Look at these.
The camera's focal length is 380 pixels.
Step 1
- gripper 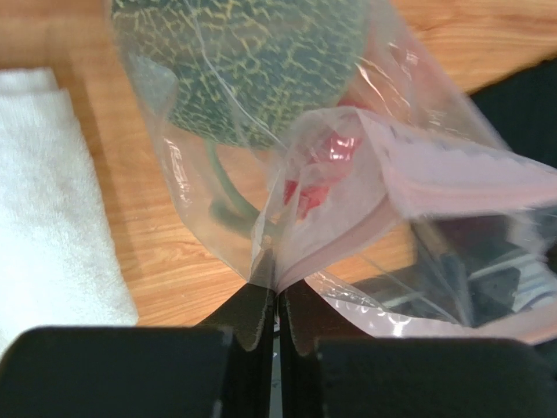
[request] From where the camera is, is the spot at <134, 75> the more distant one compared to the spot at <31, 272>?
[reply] Yep.
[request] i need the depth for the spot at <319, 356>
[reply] Estimated at 3.7 cm.
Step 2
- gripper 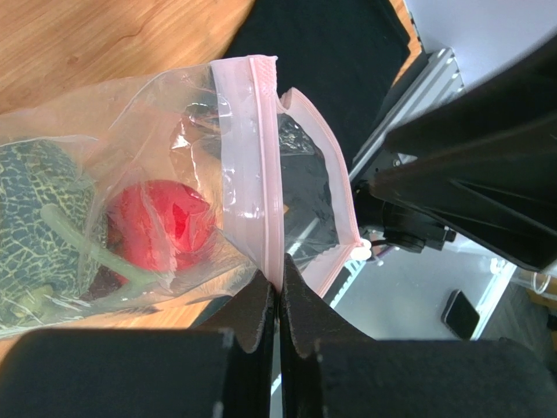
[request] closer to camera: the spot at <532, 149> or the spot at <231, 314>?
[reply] It's the spot at <231, 314>.
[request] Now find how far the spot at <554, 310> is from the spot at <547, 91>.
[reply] About 406.1 cm.
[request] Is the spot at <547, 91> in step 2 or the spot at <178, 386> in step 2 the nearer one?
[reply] Should be the spot at <178, 386> in step 2.
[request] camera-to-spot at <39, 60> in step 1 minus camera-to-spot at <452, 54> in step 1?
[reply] I'd say -12.5 cm.
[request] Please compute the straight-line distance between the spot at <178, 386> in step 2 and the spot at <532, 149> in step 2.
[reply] About 14.1 cm apart.
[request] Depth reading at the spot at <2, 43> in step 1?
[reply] That's 22.4 cm.
